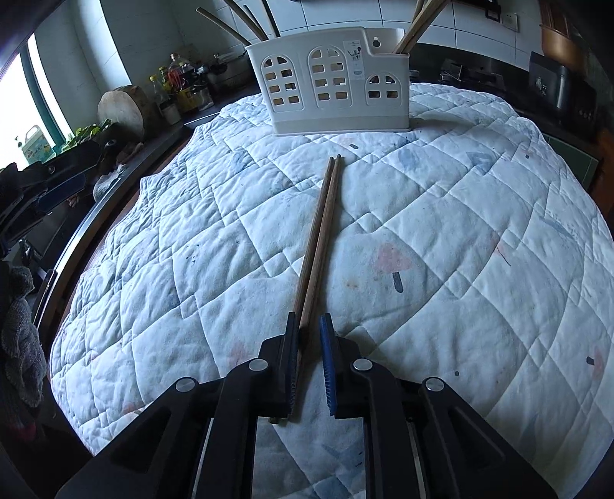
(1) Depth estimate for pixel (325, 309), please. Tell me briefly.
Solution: Approximately 13.9 centimetres.
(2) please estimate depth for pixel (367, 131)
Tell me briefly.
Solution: 26.1 centimetres.
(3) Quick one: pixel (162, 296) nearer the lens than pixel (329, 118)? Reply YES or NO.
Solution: YES
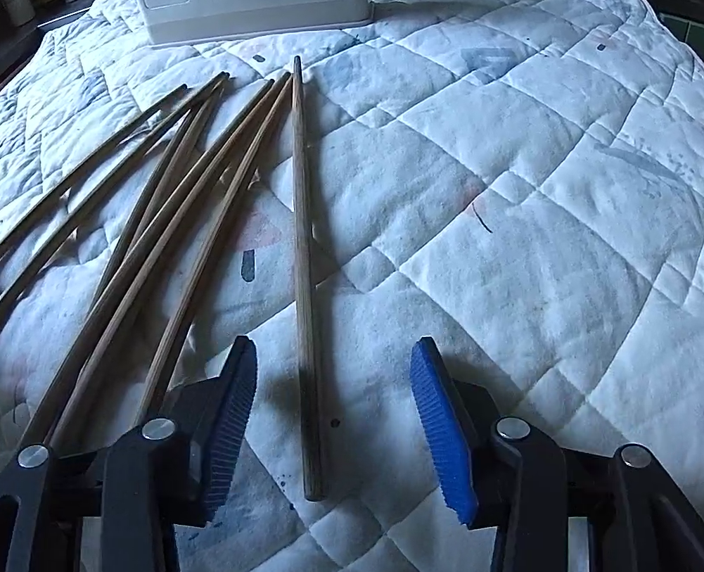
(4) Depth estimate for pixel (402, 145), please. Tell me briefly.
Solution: Approximately 19.2 centimetres.
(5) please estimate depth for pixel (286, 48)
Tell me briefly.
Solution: 26.3 centimetres.
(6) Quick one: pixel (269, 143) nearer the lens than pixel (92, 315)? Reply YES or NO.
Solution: NO
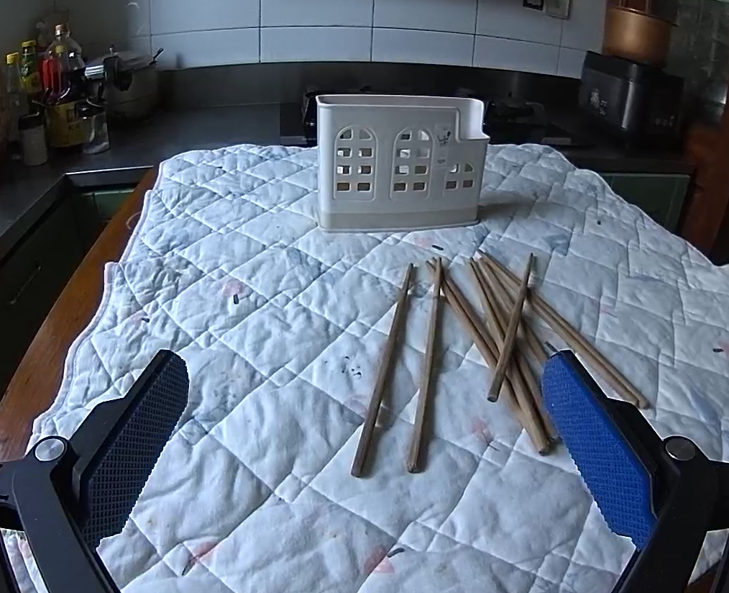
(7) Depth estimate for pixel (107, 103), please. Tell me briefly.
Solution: Approximately 88.4 centimetres.
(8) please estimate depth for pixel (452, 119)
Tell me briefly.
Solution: 43.3 centimetres.
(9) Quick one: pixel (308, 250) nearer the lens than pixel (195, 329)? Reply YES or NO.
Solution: NO
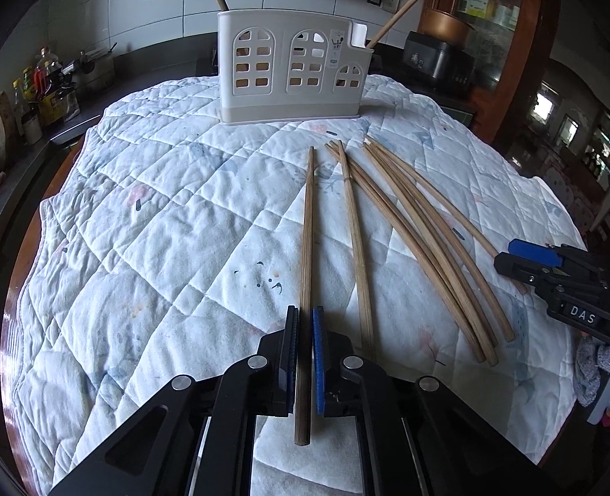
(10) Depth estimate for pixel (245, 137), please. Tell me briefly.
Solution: Approximately 24.1 centimetres.
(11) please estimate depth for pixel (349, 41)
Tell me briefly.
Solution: 21.1 centimetres.
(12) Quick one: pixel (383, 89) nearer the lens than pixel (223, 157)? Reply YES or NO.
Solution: NO
